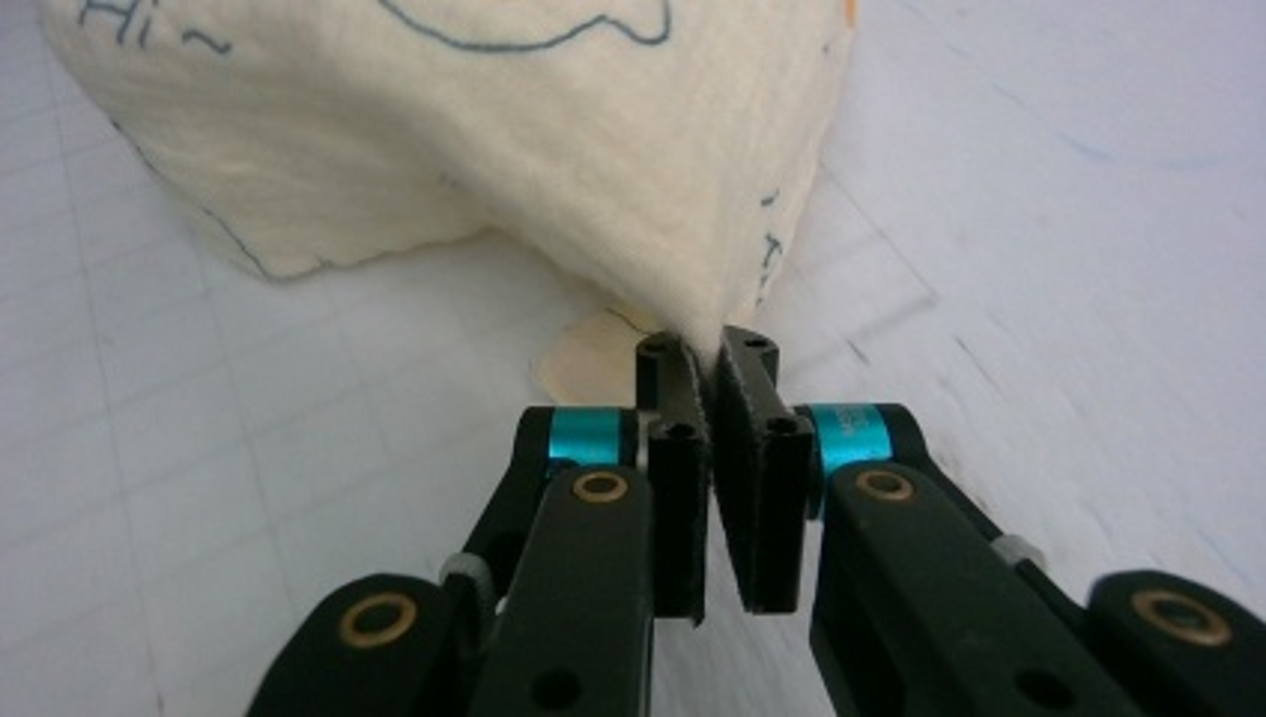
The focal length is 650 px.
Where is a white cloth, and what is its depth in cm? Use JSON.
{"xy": [353, 129], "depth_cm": 10.2}
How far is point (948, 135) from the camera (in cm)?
16.8
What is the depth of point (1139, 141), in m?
0.167
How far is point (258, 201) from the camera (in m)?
0.124
